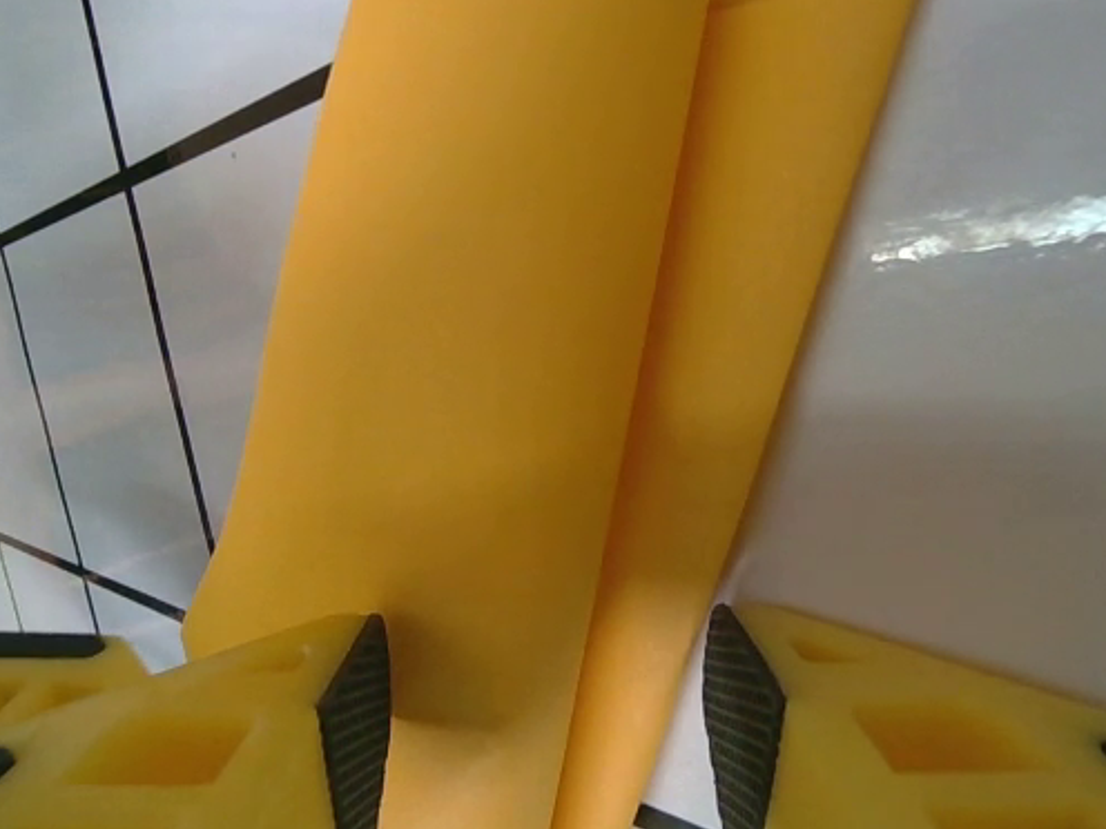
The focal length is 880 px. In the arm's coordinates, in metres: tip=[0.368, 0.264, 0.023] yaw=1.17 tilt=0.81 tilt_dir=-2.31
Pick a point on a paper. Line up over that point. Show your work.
Paper: at (429, 478)
Where the gripper would land: (549, 655)
Error right in the image ≈ -0.005 m
Error up in the image ≈ 0.022 m
Image right, in the arm's axes = (cos(yaw), sin(yaw)) = (cos(1.17), sin(1.17)) = (0.390, 0.921)
Image up, in the arm's axes = (-sin(yaw), cos(yaw)) = (-0.921, 0.390)
Move = error right * image right + error up * image up = -0.005 * (0.390, 0.921) + 0.022 * (-0.921, 0.390) = (-0.022, 0.004) m
New position = tip + move = (0.368, 0.264) + (-0.022, 0.004) = (0.346, 0.268) m
Distance to move = sqrt((-0.022)^2 + 0.004^2) = 0.022 m
Lined up before moving (within 0.02 m)? 0.022 >= 0.02, so no
